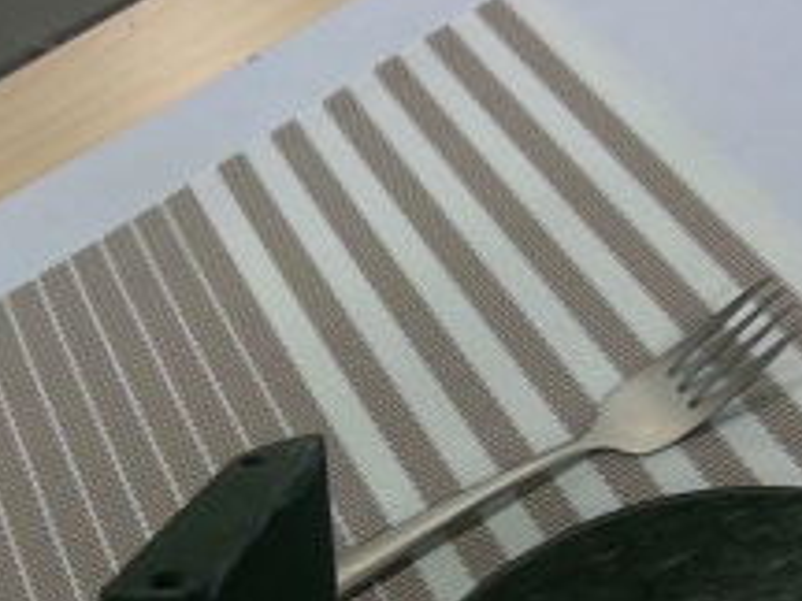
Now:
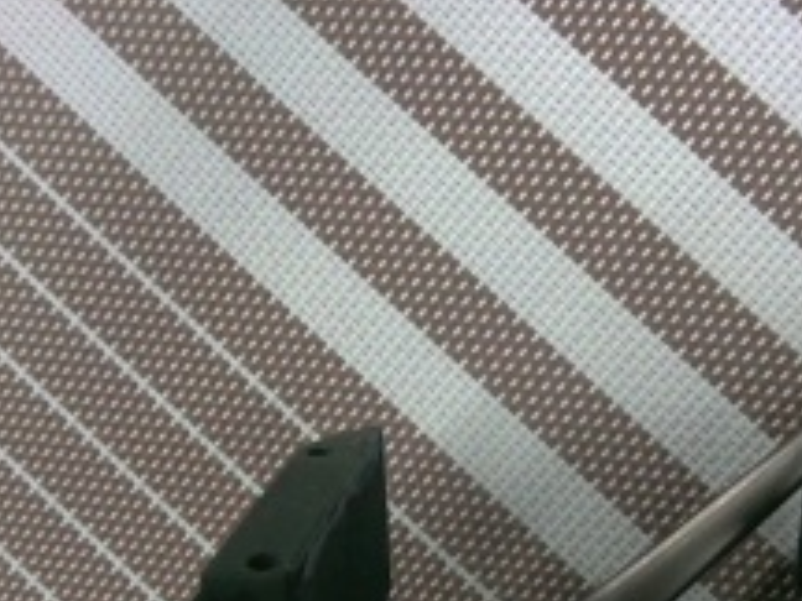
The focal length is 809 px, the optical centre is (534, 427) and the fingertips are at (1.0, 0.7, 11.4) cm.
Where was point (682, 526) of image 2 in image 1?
[445, 502]
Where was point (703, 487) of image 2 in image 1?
[458, 485]
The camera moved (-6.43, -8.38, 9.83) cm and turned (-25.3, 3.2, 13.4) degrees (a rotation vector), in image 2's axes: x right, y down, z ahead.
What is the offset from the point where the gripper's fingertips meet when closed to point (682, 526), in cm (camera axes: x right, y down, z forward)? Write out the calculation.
Match in image 1: (445, 502)
Lens distortion: small
With the camera's turn undone = (445, 502) rotated by (25.3, -3.2, -13.4) degrees = (370, 161)
Parallax in y = 161 − 526 = -365 px
Pixels from centre = 161 − 427 = -266 px
Depth = (focal length × move down − pixels from centre × move ahead) / parallax = (809 × (-8.38) − (-266) × 9.83) / (-365) = (-6779.42 − (-2614.78)) / (-365) = -4164.64 / (-365) = 11.4 cm
Right of the camera = (x − centre x) × depth / focal length = (682 − 534) × 11.4 / 809 = 2.1 cm
Down from the camera = (y − centre y) × depth / focal length = (526 − 427) × 11.4 / 809 = 1.4 cm
Offset = (right, down, depth) − fingertips = (2.1, 1.4, 11.4) − (1.0, 0.7, 11.4) = (1.1, 0.7, 0.0) cm
Between the fingers? yes
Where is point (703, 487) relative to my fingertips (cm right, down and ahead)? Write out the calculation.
Match in image 1: (458, 485)
Lens distortion: small
With the camera's turn undone = (458, 485) rotated by (25.3, -3.2, -13.4) degrees = (378, 140)
Parallax in y = 140 − 487 = -347 px
Pixels from centre = 140 − 427 = -287 px
Depth = (focal length × move down − pixels from centre × move ahead) / parallax = (809 × (-8.38) − (-287) × 9.83) / (-347) = (-6779.42 − (-2821.21)) / (-347) = -3958.21 / (-347) = 11.4 cm
Right of the camera = (x − centre x) × depth / focal length = (703 − 534) × 11.4 / 809 = 2.4 cm
Down from the camera = (y − centre y) × depth / focal length = (487 − 427) × 11.4 / 809 = 0.8 cm
Offset = (right, down, depth) − fingertips = (2.4, 0.8, 11.4) − (1.0, 0.7, 11.4) = (1.4, 0.1, 0.0) cm
Between the fingers? yes
